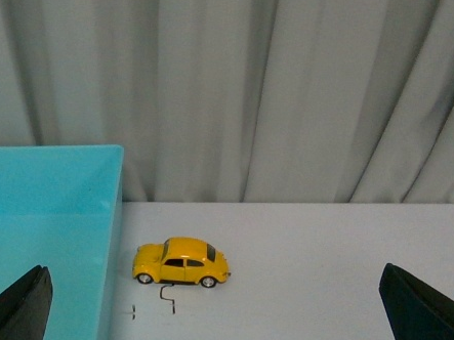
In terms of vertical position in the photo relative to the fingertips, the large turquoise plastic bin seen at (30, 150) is further up.
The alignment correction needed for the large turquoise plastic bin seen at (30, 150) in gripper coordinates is 18.3 centimeters to the left and 14.6 centimeters down.
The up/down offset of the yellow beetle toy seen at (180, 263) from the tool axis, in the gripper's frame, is 22.3 centimeters down.
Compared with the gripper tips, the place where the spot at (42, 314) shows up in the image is lower.
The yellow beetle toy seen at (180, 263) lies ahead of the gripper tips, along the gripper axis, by 25.8 centimeters.
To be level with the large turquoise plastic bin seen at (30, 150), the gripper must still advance 37.8 centimeters.
